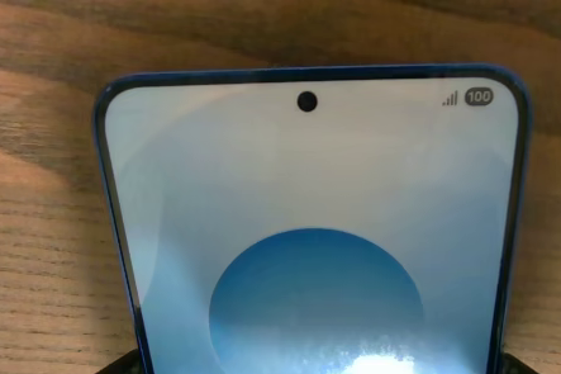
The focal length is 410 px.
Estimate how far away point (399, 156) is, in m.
0.075
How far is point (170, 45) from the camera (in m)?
0.076
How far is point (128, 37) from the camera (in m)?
0.075
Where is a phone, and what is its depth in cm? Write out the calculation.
Pixel: (314, 184)
Edge pixels: (122, 260), (510, 260)
Size in the image = 510 - 122 = 388 px
Real size: about 8.0 cm
Distance = focal length * real size / size in the image = 410 * 8.0 / 388 = 8.5 cm
